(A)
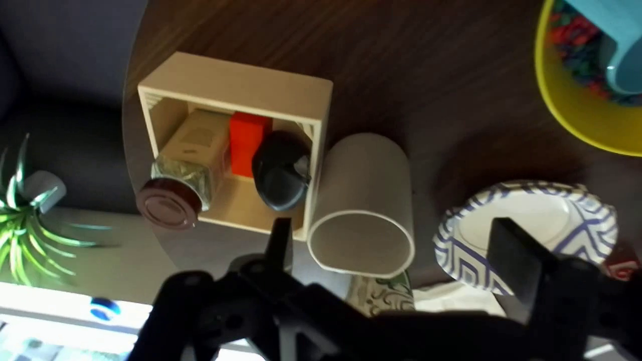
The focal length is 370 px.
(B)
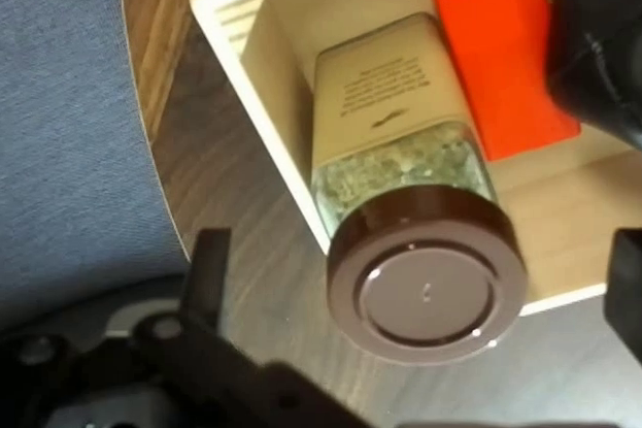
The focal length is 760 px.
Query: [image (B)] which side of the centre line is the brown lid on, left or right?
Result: Right.
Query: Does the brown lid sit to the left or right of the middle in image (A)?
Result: Left.
